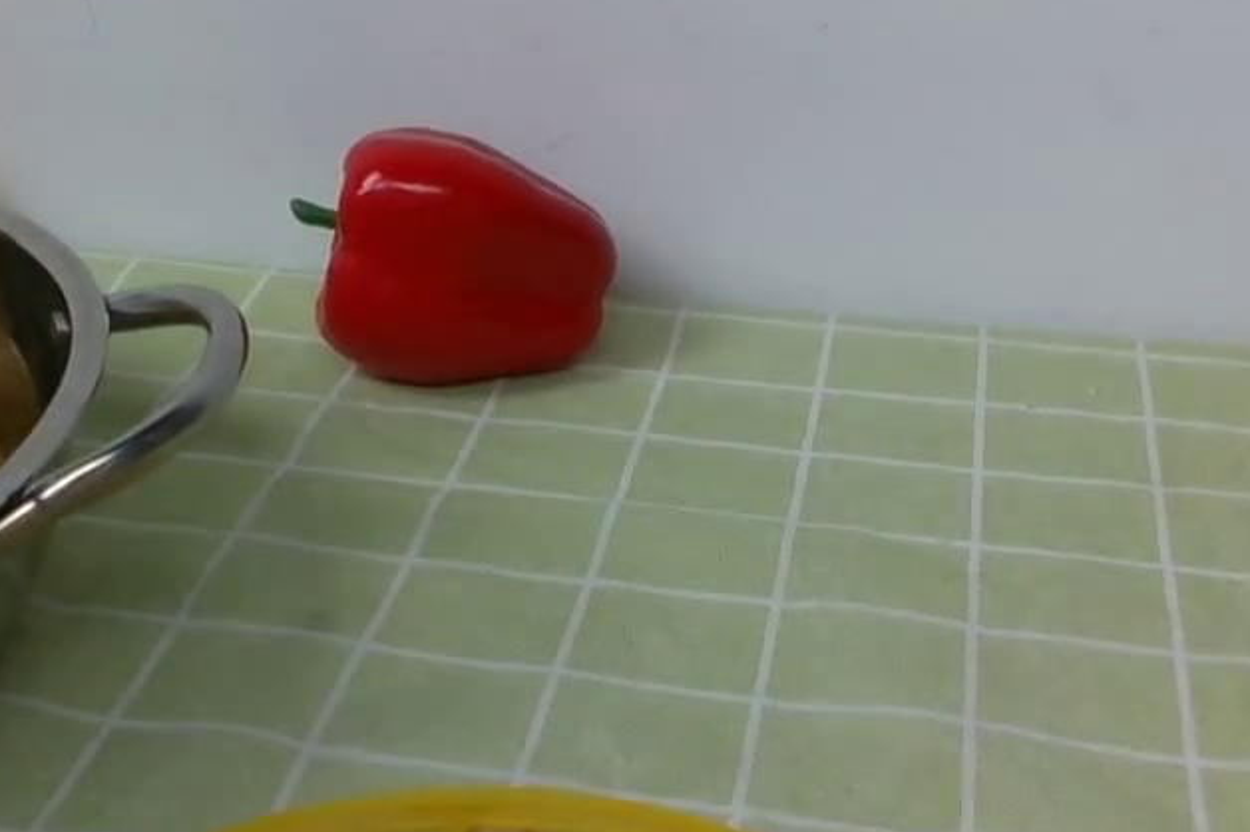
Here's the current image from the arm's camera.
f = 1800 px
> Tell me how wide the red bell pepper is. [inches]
Approx. 3.3 inches
